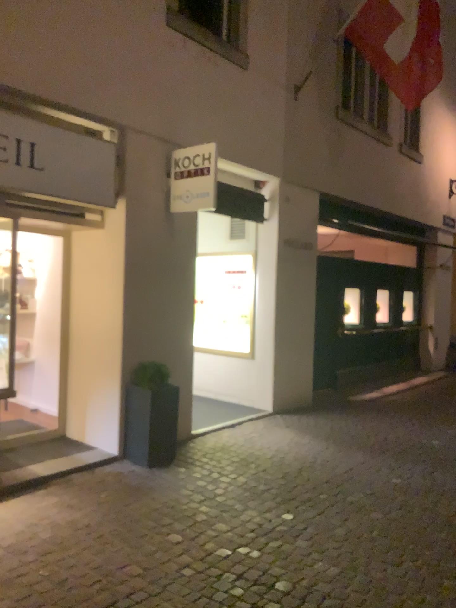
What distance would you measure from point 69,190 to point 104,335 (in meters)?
1.42

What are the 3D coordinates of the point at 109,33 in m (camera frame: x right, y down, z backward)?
(-1.04, -2.33, -4.52)

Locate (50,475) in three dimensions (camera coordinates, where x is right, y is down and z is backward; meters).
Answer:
(-1.45, 1.45, -4.18)

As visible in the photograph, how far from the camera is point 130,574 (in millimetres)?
2926

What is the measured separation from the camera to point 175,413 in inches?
196

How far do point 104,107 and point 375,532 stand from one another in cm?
403

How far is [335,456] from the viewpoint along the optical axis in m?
4.96

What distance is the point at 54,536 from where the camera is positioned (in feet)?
11.0

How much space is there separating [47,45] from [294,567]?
4.16 m

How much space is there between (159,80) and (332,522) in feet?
13.6

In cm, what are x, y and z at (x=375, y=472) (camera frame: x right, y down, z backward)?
(132, 157, -458)

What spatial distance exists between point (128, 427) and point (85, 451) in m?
0.45

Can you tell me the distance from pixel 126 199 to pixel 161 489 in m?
2.59

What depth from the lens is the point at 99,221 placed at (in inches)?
191

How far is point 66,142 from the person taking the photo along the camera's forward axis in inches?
169

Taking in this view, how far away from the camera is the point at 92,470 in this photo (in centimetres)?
444

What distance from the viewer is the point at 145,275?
493 centimetres

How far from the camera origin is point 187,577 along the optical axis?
2904 millimetres
